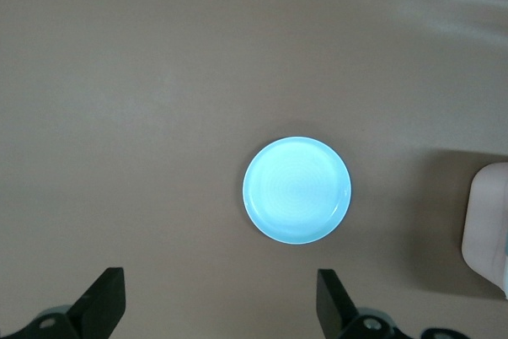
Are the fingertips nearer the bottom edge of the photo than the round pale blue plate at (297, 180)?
Yes.
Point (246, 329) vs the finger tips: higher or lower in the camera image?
Point (246, 329) is lower in the camera image.
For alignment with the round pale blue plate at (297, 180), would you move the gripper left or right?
Right!
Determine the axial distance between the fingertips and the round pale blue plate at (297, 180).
Something like 41.4 cm.
